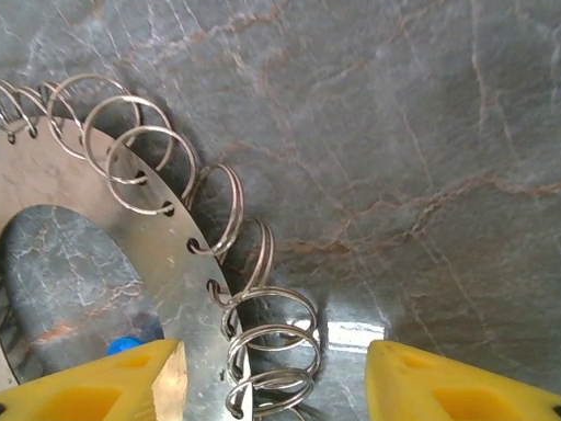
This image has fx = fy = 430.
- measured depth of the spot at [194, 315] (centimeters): 11.7
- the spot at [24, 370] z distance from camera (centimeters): 16.8
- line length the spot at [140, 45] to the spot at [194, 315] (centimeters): 7.3
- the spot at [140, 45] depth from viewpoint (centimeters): 11.1
